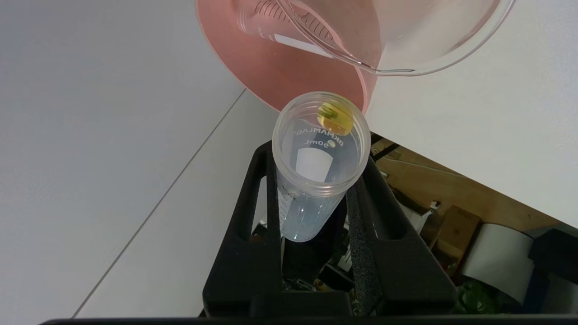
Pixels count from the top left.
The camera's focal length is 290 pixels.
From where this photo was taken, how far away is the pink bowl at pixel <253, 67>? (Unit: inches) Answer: 11.2 in
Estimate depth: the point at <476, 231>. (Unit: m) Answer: 2.272 m
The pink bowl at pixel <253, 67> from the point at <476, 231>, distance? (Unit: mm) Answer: 2592 mm
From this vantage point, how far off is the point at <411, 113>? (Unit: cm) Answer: 30.6 cm
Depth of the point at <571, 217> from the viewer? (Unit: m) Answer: 0.298 m
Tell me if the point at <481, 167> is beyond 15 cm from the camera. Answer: yep
